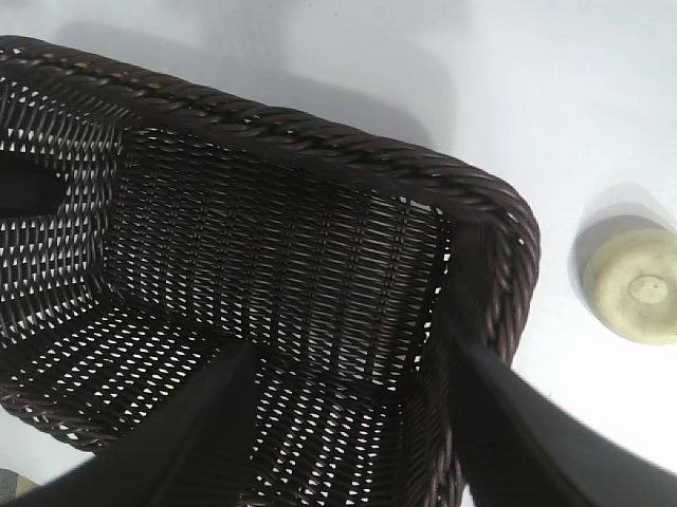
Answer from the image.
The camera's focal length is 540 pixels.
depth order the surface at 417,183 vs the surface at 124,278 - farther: The surface at 124,278
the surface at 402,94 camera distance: 321 mm
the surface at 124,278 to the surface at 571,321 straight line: 276 mm
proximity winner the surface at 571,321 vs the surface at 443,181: The surface at 443,181
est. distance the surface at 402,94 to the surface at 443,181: 118 mm
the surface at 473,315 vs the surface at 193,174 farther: The surface at 193,174
